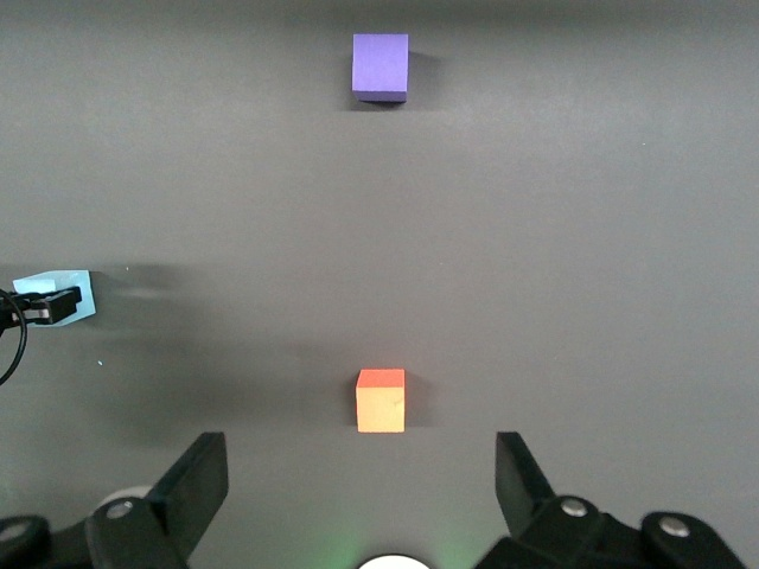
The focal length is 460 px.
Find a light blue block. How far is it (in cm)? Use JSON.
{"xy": [51, 281], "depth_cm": 58.1}
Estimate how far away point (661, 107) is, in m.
0.555
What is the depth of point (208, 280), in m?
0.629
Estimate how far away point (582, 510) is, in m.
0.101
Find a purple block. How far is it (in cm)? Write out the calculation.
Pixel: (381, 53)
Opposite edges: (352, 68), (407, 68)
Apparent size = 407 - 352 = 55 px
Real size ≈ 6.2 cm
Depth = focal length * real size / apparent size = 460 * 6.2 / 55 = 51.9 cm
